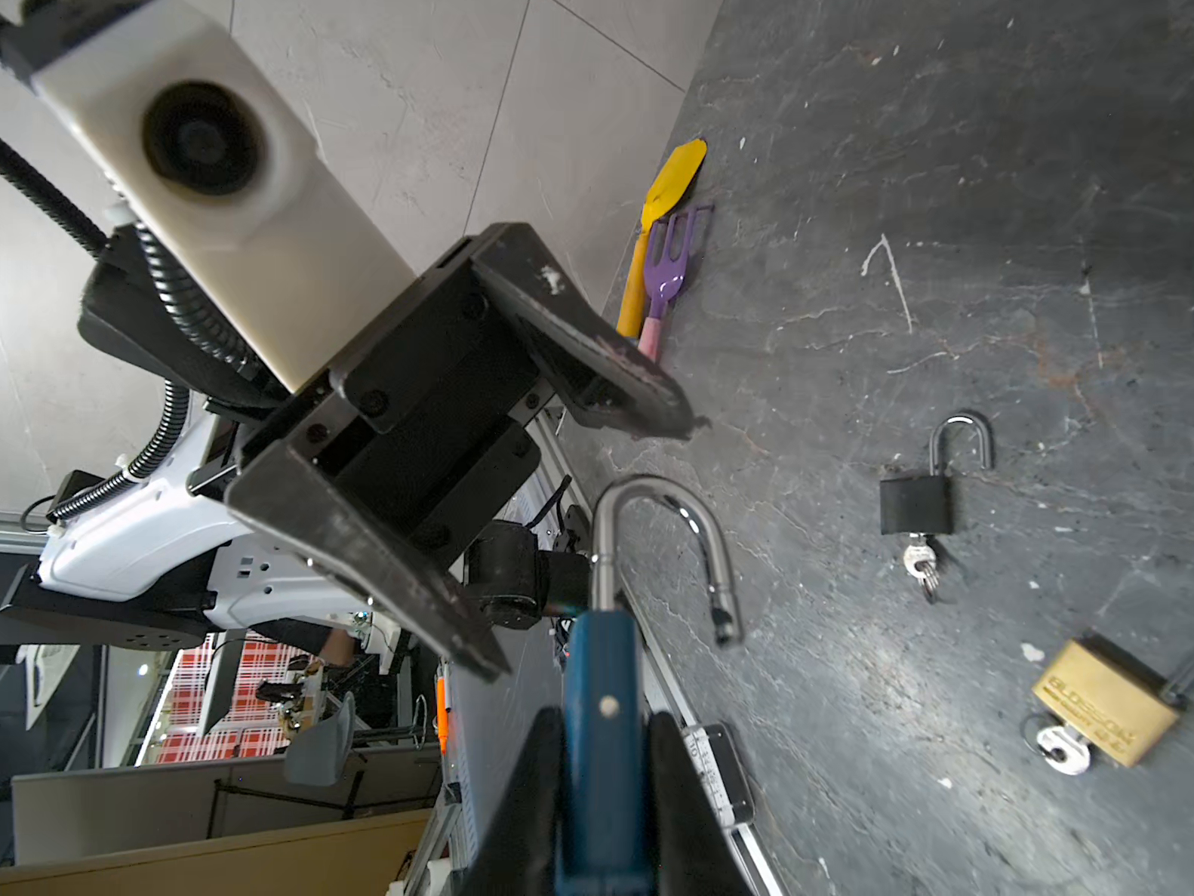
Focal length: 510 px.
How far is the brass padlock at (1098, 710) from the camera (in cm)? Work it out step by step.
Real span: about 2.8 cm
Edge pixels: (1081, 734), (1127, 672)
Span in pixels = sqrt((1127 - 1081)^2 + (734 - 672)^2) = 77 px
Depth = focal length * real span / span in pixels = 510 * 2.8 / 77 = 18.5 cm
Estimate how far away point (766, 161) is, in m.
0.43
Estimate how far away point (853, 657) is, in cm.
28.9
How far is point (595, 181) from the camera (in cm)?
66.1
